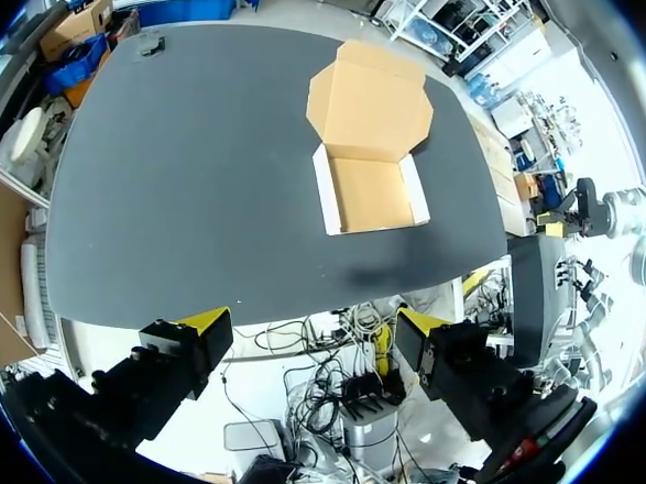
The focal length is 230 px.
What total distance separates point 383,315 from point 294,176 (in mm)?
1076

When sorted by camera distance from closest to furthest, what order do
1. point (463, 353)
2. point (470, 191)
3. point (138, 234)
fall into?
1. point (463, 353)
2. point (138, 234)
3. point (470, 191)

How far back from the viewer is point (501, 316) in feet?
5.18

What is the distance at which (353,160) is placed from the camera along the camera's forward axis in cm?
40.8

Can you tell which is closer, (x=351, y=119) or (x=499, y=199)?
(x=351, y=119)

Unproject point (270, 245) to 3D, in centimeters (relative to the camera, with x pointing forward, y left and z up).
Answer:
(32.6, 7.5, -0.6)

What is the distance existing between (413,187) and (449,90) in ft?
2.10

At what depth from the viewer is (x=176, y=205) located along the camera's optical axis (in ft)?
0.93

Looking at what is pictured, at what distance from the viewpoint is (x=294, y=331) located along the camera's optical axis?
3.438ft

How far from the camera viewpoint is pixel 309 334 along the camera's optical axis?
1071 mm

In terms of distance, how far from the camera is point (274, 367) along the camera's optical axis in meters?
0.90

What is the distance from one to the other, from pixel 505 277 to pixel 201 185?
2.49 metres

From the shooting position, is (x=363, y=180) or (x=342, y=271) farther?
(x=363, y=180)

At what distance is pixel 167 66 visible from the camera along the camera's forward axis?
0.30 meters

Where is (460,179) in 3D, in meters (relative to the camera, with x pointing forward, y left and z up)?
(0.539, -0.378, 0.164)

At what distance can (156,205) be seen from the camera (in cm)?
27.0

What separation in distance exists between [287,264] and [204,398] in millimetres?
916

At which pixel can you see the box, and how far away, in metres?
(372, 191), 0.409 metres
